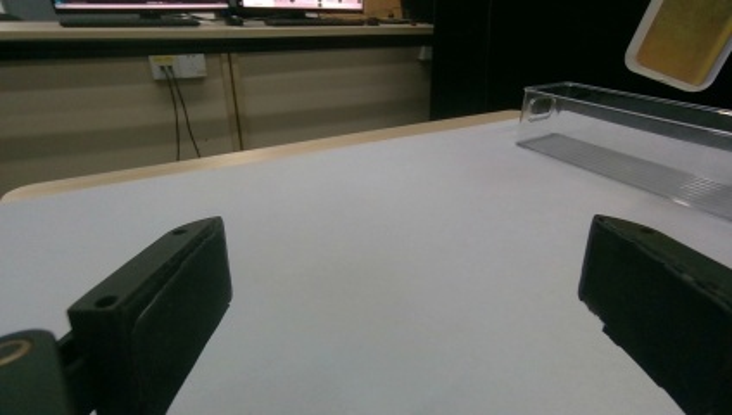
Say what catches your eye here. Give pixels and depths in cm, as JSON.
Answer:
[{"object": "box", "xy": [639, 147], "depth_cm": 37.0}]

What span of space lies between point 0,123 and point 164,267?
1.463m

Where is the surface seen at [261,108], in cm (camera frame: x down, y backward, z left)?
(-39.9, -149.7, 42.0)

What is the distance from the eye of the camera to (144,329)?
6.0cm

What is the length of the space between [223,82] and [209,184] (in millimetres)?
1159

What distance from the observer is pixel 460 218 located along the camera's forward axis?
1.060 feet

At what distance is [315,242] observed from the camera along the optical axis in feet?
0.940

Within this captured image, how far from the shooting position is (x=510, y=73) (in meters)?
1.261

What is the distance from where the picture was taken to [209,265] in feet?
0.270

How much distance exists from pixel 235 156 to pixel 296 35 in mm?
726

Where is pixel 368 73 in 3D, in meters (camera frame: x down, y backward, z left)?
(-0.610, -1.701, -0.009)

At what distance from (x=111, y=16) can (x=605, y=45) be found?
1.667m

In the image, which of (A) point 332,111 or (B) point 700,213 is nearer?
(B) point 700,213

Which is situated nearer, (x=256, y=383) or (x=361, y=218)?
(x=256, y=383)

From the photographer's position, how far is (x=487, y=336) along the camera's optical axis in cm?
21.2

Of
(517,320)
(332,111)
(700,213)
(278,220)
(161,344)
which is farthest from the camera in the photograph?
(332,111)

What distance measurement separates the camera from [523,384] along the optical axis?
0.186 m

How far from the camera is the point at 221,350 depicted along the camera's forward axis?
0.651 feet
